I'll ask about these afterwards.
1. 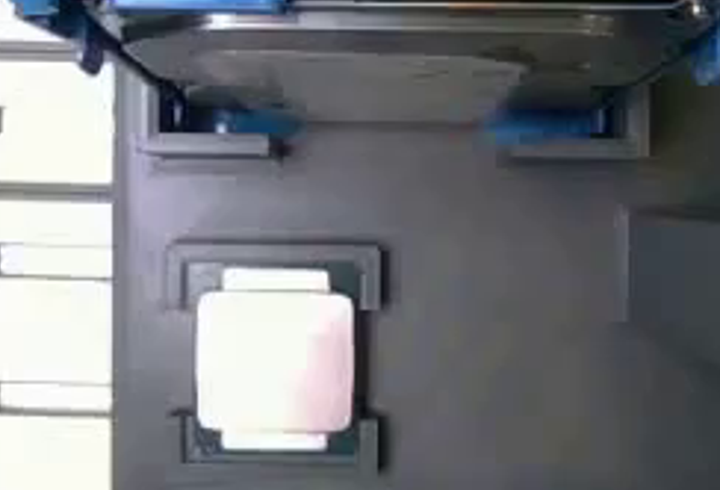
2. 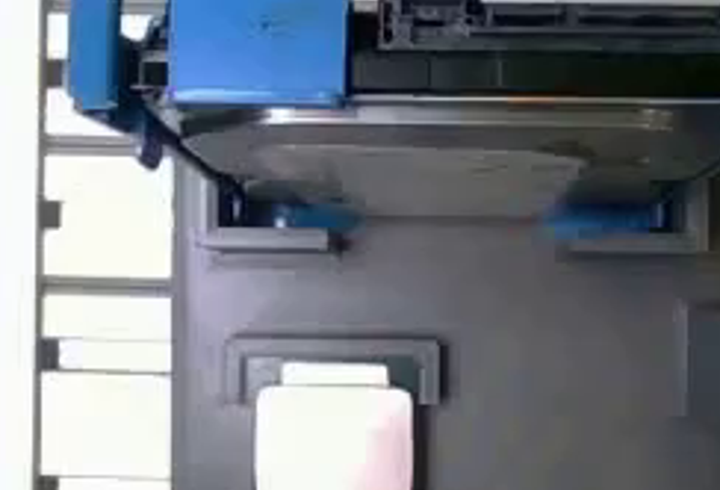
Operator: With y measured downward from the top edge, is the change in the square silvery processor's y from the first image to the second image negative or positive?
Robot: Positive.
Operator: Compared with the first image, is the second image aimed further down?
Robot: No.
